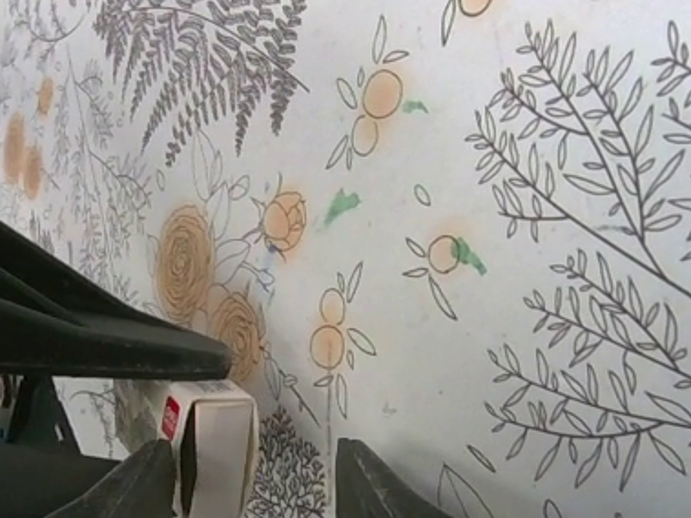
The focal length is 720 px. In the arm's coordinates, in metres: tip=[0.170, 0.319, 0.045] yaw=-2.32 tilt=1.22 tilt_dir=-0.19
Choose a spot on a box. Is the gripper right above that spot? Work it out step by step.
Box: at (208, 420)
Where the gripper would land: (369, 450)
Gap right in the picture: about -0.008 m
Gap up in the picture: about 0.007 m
Picture right, in the arm's axes = (cos(yaw), sin(yaw)) = (cos(-2.32), sin(-2.32)) = (-0.681, -0.732)
Picture up, in the arm's axes = (-sin(yaw), cos(yaw)) = (0.732, -0.681)
Move = gap right * picture right + gap up * picture up = -0.008 * (-0.681, -0.732) + 0.007 * (0.732, -0.681) = (0.011, 0.001) m
Target = tip + move = (0.170, 0.319) + (0.011, 0.001) = (0.181, 0.320) m
Distance to move = sqrt(0.011^2 + 0.001^2) = 0.011 m
Lined up (within 0.02 m)? 0.011 < 0.02, so yes
